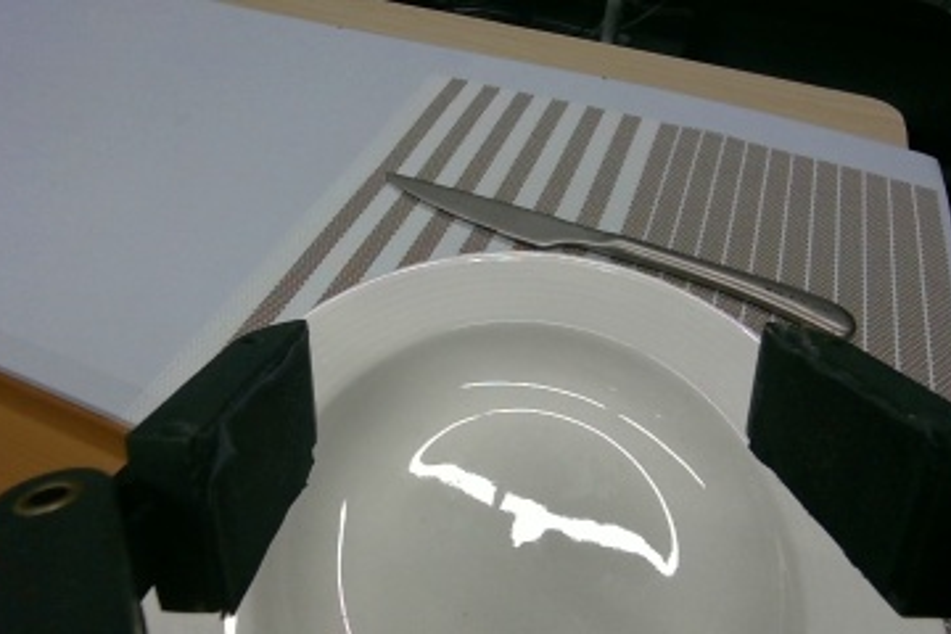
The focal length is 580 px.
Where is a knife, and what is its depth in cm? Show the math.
Location: (611, 244)
Edges: (395, 185), (853, 322)
Size in the image = sqrt((853 - 395)^2 + (322 - 185)^2) = 478 px
Physical size: about 22.3 cm
Depth = focal length * physical size / size in the image = 580 * 22.3 / 478 = 27.1 cm
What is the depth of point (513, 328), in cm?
21.5
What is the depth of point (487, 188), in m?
0.304
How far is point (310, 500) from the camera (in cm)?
17.9
